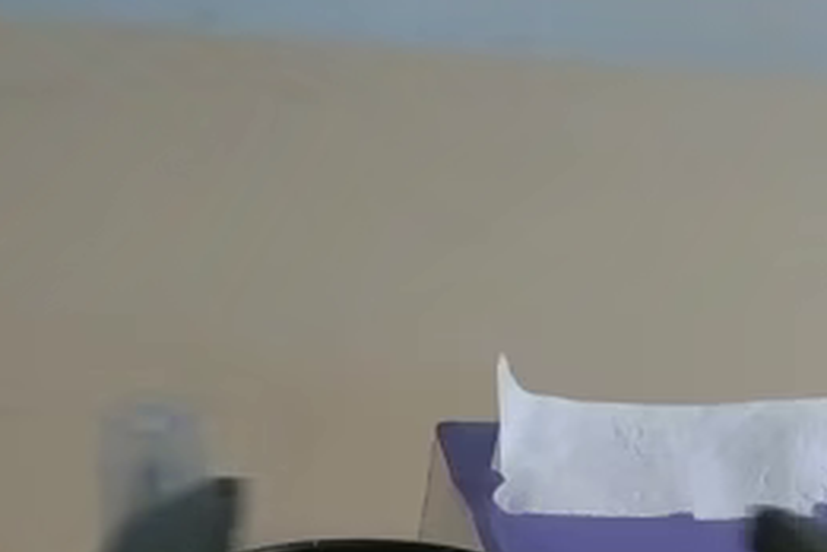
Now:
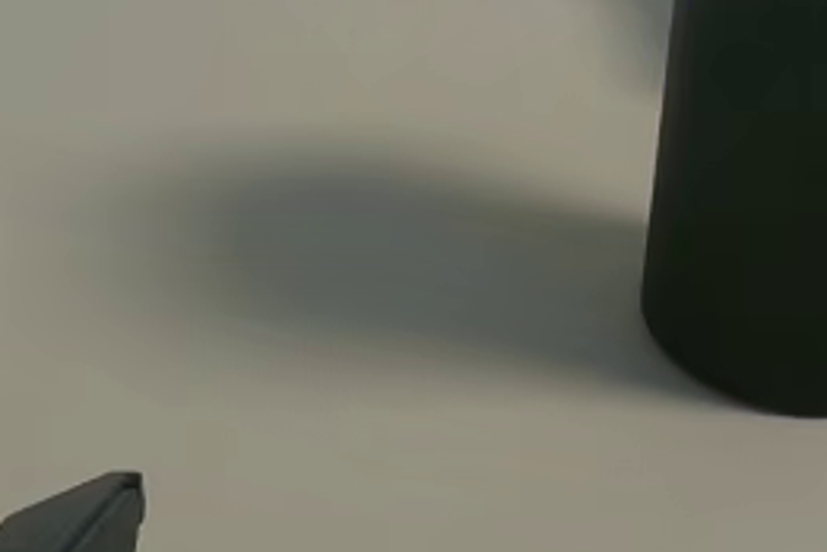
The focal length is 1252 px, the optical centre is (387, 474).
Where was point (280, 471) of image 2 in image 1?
out of view
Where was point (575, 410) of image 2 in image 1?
out of view
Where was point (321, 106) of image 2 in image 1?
out of view
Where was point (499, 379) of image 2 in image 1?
out of view
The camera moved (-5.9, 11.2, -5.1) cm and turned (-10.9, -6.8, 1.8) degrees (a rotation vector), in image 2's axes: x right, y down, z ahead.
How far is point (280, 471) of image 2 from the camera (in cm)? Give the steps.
In image 1: out of view, so can't triangulate
Depth by eye: about 22.5 cm
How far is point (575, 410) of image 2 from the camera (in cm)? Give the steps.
In image 1: out of view, so can't triangulate
Depth by eye: about 23.9 cm
